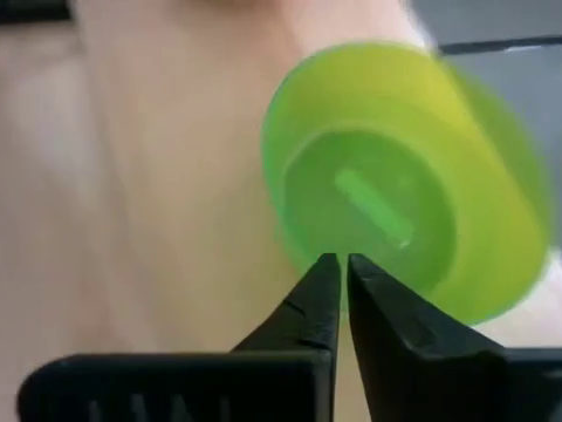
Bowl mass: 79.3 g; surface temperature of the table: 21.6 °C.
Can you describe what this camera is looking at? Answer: The camera looks down past a pair of black gripper fingers at a bright green bowl with a stick-shaped green piece inside it. The bowl is on a pale, wood-toned surface, with a grey area in the upper right corner. The picture is rather blurry.
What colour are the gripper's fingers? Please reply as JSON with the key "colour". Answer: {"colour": "black"}
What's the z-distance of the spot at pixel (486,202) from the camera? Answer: It's 161 millimeters away.
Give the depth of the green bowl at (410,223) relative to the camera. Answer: The camera is 170 millimeters from the green bowl at (410,223).
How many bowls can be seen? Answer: Just one
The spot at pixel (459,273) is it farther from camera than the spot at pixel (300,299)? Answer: Yep
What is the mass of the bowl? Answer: The bowl's mass is 79.3 g.
